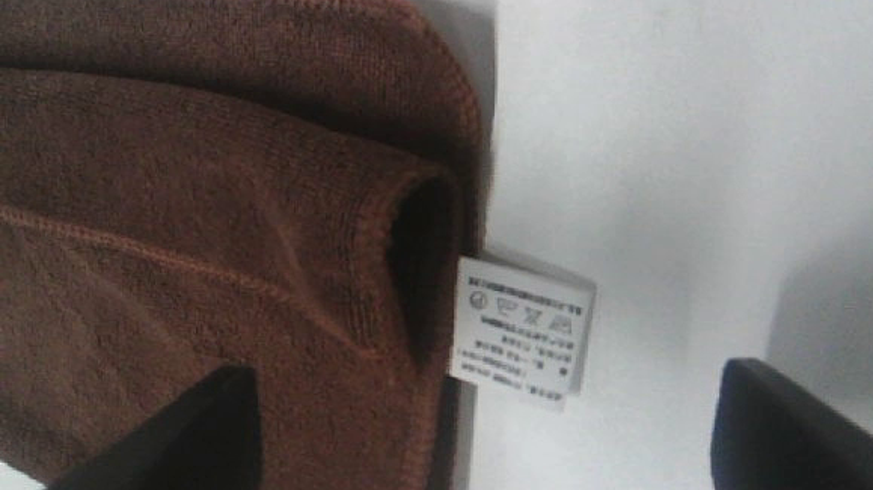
the white tag lateral offset from jaws:
Right by 0.3 inches
fingertips to the towel near x=238, y=154:
2.7 inches
the white tag distance along gripper axis:
0.9 inches
